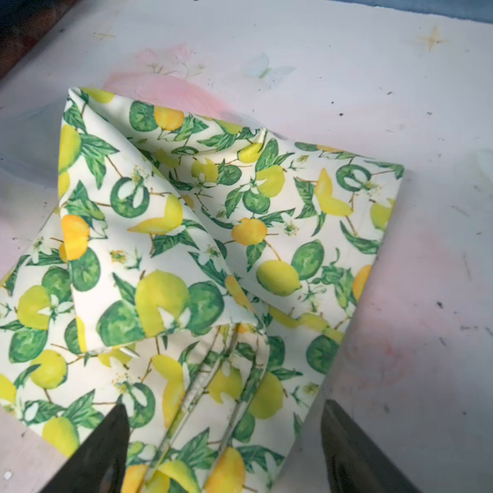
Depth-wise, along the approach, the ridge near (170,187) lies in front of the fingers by 80 mm.
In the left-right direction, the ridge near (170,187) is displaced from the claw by 23 mm to the left.
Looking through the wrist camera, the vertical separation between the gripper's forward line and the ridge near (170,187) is 53 mm up.
